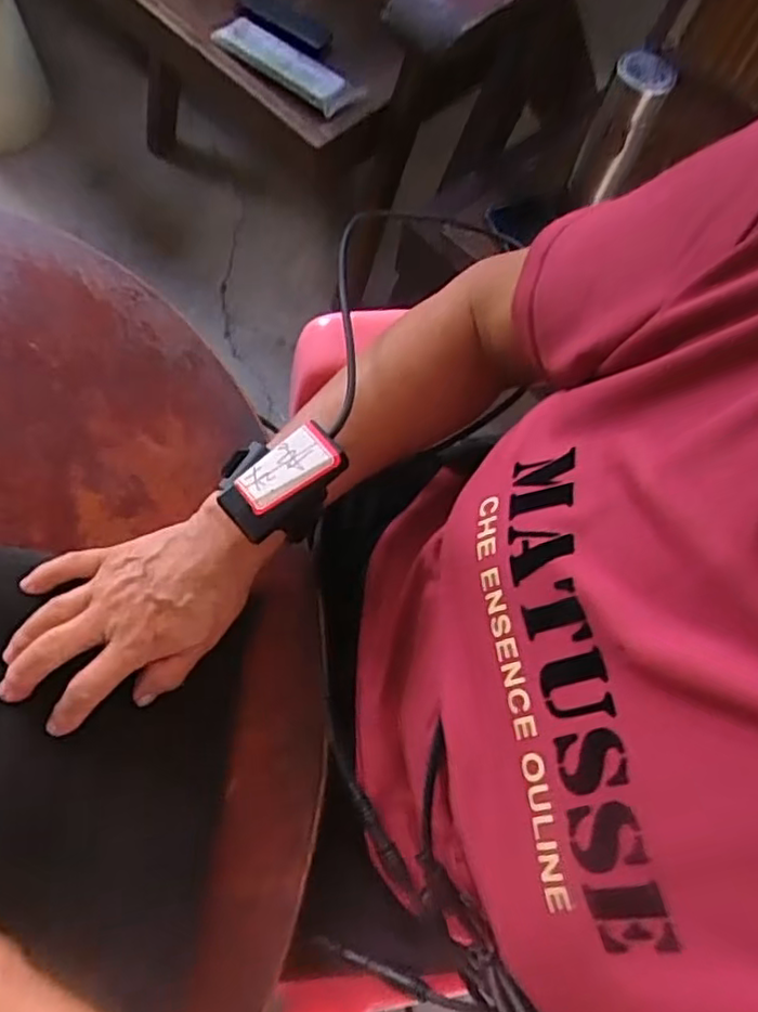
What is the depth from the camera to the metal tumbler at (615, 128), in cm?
71.8
